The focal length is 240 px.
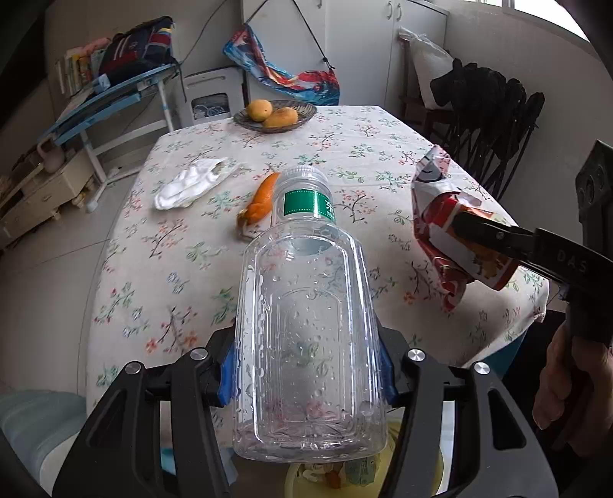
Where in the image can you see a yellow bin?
(410, 454)

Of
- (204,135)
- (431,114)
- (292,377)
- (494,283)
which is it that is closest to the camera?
(292,377)

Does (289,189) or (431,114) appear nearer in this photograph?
(289,189)

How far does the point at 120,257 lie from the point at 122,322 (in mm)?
80

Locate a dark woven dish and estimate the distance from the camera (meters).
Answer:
(303,119), 0.364 meters

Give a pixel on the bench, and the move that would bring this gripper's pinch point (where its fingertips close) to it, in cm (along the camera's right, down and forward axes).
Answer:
[192,268], offset (-9.7, -1.8, 5.6)

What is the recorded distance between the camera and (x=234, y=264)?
19.0 centimetres

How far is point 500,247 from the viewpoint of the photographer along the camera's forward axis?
0.366 feet

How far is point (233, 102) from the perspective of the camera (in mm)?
1017

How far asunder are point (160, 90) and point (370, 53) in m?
1.126

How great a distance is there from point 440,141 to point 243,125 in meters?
1.264

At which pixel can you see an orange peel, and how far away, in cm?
(263,203), 21.3 cm

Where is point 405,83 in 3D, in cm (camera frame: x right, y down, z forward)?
(61.3, -100.1, 107.7)

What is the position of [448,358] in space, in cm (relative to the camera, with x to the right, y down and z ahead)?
(10.2, 7.8, 13.3)

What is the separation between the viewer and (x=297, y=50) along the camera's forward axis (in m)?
0.864

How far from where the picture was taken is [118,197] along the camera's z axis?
100.2 cm

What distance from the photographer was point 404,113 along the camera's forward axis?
3.936 ft

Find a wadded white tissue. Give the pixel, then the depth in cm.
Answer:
(188, 186), 24.0 cm

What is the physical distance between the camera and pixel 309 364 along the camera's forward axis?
0.248 feet

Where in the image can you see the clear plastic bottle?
[307,337]

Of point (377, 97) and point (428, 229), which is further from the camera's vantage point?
point (377, 97)

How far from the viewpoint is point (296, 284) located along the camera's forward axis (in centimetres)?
9.5

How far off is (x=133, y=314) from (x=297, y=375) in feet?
0.531
